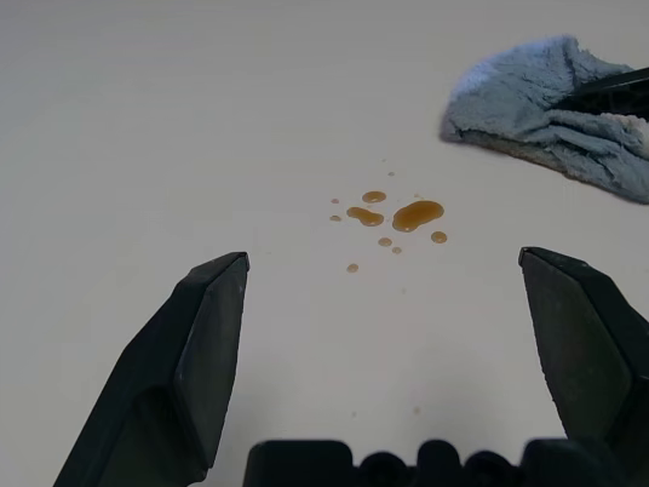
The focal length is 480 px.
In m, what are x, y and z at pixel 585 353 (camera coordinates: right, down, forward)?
(0.051, 0.021, 0.089)

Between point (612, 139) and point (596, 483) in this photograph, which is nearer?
point (596, 483)

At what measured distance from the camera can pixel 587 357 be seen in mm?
89

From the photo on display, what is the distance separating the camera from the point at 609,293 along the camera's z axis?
0.092m

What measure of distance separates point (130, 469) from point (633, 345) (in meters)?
0.084

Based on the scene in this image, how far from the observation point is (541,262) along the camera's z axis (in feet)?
0.362

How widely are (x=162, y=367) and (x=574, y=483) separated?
0.203 ft

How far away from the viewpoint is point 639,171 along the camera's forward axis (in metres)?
0.275

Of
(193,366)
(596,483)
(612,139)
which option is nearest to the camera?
(596,483)

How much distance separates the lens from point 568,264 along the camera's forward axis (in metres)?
0.104

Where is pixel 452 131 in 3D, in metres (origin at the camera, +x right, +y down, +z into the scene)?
(0.090, -0.079, 0.333)

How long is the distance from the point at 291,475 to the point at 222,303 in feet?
0.167

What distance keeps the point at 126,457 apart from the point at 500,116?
30.7cm

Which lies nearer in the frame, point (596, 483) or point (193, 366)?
point (596, 483)

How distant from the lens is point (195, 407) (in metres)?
0.084

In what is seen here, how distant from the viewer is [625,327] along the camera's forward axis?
83mm

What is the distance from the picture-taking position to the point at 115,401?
0.074 m

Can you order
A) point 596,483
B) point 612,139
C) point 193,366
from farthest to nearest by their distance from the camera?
1. point 612,139
2. point 193,366
3. point 596,483

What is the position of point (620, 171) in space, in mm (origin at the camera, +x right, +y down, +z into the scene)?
(179, -44, 278)

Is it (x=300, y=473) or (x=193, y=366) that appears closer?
(x=300, y=473)

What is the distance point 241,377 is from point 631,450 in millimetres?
149

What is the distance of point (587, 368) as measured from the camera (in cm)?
8.8

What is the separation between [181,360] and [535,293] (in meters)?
0.083
